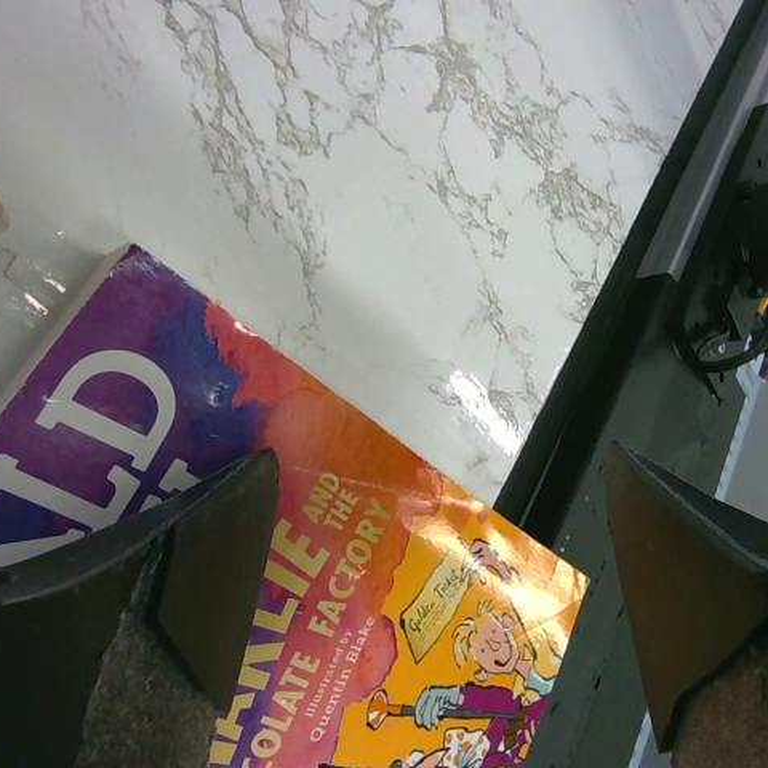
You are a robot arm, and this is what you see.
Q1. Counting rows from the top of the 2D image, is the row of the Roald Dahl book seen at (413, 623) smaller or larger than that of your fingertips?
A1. The row number is larger for the Roald Dahl book seen at (413, 623).

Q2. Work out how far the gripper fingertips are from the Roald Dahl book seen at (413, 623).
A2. The Euclidean distance from the gripper fingertips to the Roald Dahl book seen at (413, 623) is 0.060 m.

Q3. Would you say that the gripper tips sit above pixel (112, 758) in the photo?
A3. Yes.

